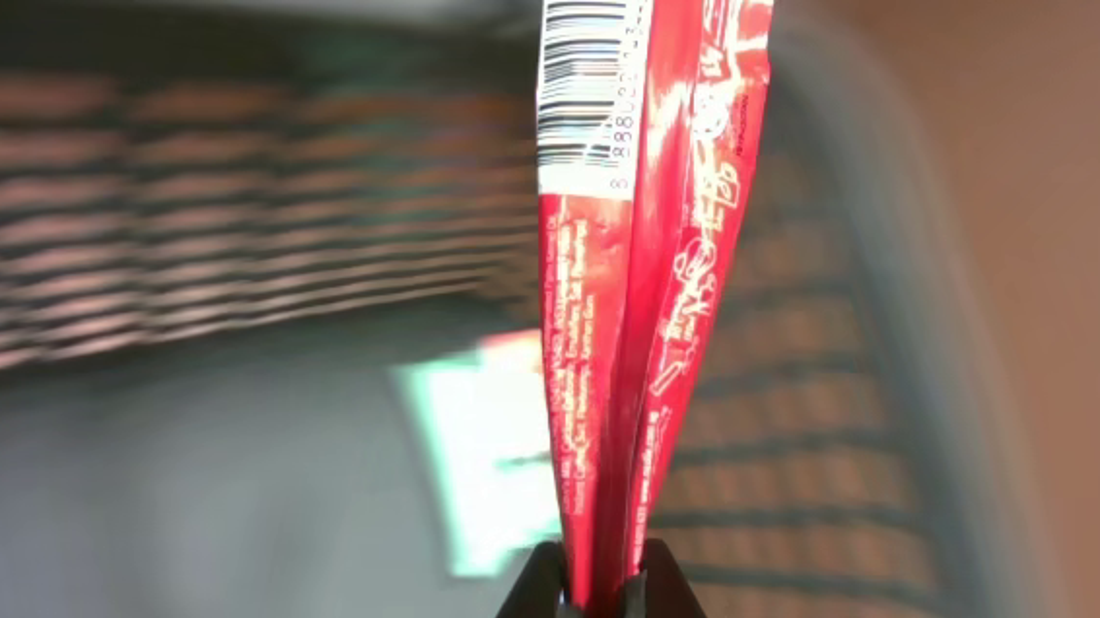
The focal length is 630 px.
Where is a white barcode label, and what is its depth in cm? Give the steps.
Position in the image: (593, 32)
Edges: (537, 92), (641, 100)
Size in pixels = sqrt((641 - 537)^2 + (100 - 92)^2) = 104 px
Real size ≈ 1.4 cm
Depth = focal length * real size / size in pixels = 630 * 1.4 / 104 = 8.5 cm
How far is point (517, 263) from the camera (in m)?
0.381
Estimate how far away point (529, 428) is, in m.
0.404
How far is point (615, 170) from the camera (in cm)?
8.0
